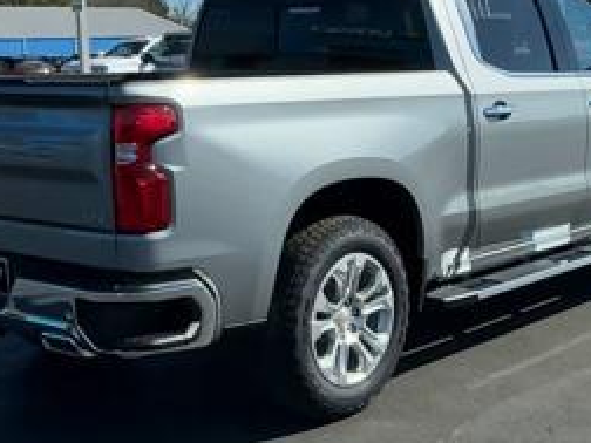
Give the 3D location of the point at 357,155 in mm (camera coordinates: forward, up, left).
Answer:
(4610, 270, -256)

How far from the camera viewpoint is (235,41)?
6074 millimetres

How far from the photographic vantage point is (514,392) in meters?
5.08

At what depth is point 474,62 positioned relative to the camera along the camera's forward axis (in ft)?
17.5

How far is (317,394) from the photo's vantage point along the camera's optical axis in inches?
179

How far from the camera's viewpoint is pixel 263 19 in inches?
234

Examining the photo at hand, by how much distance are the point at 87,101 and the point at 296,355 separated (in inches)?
50.9

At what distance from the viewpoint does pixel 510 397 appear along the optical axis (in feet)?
16.5

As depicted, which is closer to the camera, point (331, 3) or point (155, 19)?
point (331, 3)

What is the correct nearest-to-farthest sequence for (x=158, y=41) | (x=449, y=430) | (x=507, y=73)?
(x=449, y=430), (x=507, y=73), (x=158, y=41)

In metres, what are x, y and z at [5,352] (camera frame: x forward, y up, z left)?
(5.99, -0.70, 1.54)

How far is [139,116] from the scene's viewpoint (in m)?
3.89

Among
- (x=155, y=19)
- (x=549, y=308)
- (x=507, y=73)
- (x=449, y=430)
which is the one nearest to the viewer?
(x=449, y=430)

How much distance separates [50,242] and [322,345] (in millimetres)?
1203

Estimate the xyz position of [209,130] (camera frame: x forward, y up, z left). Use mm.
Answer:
(4052, 331, 309)

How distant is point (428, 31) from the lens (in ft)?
17.3

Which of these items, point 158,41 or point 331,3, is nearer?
point 331,3

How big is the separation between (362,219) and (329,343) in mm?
549

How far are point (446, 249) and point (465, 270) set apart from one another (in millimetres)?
227

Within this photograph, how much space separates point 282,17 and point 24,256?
220 centimetres

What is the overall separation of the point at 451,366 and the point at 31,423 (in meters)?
2.00

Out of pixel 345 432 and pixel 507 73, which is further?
pixel 507 73

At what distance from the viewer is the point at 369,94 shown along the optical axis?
471cm
